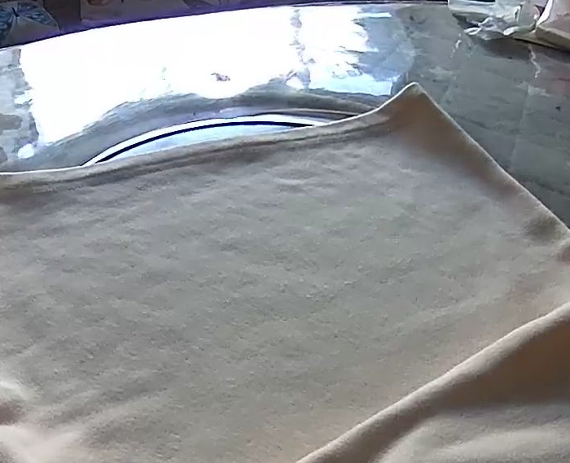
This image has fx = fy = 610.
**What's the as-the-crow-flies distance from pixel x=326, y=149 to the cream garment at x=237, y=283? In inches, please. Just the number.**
4.7

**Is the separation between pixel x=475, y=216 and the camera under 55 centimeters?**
Yep

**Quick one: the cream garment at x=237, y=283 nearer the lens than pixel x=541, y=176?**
Yep

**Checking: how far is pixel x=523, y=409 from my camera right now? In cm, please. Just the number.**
18.8

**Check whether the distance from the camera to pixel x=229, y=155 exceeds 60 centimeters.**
Nope

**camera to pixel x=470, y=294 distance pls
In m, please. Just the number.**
0.247

